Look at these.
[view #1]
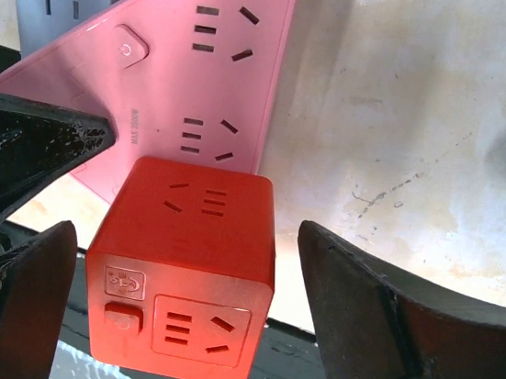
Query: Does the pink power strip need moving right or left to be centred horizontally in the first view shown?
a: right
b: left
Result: a: right
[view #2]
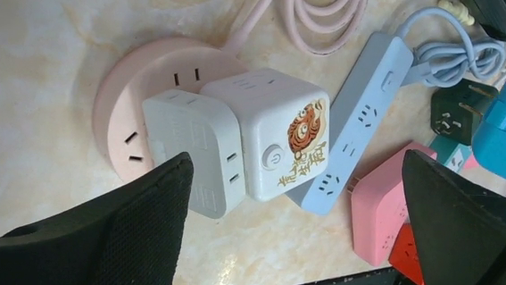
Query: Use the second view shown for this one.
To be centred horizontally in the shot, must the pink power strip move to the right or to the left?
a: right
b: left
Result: b: left
